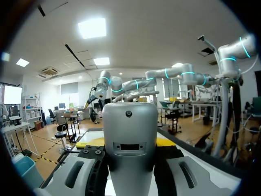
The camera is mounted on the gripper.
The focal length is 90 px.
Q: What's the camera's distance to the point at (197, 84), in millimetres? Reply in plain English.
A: From the lens, the point at (197, 84) is about 629 mm away.
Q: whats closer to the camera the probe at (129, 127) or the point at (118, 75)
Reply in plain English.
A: Out of the probe at (129, 127) and the point at (118, 75), closest to the camera is the probe at (129, 127).
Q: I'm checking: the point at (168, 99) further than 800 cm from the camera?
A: no
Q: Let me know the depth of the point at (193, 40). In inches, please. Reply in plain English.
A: Looking through the camera, the point at (193, 40) is about 62.3 in away.
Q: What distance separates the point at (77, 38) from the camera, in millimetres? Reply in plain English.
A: The camera is separated from the point at (77, 38) by 1367 mm.
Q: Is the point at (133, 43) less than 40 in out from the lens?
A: no
